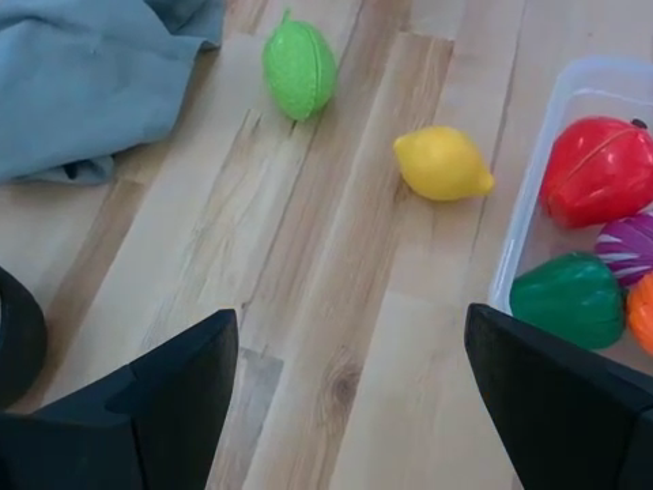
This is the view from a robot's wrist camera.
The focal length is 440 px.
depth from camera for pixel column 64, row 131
approx. 10.7 inches

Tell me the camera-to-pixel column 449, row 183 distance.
approx. 10.1 inches

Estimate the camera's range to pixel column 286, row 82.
approx. 11.2 inches

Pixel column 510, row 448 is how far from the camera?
approx. 3.4 inches

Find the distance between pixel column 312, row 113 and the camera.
approx. 11.7 inches

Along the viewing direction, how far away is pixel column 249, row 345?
approx. 10.1 inches

